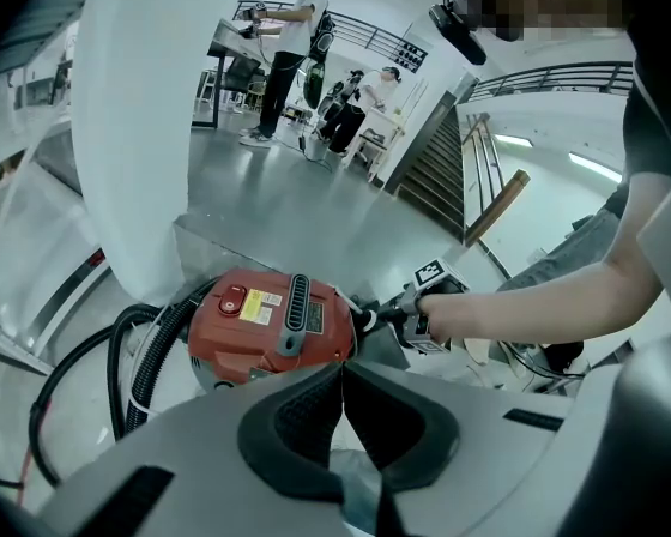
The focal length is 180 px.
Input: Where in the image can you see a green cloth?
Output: Not in this picture
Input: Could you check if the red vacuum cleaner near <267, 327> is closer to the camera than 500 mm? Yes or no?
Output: Yes
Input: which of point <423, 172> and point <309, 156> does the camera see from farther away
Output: Point <423, 172>
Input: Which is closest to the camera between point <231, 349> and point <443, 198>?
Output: Point <231, 349>
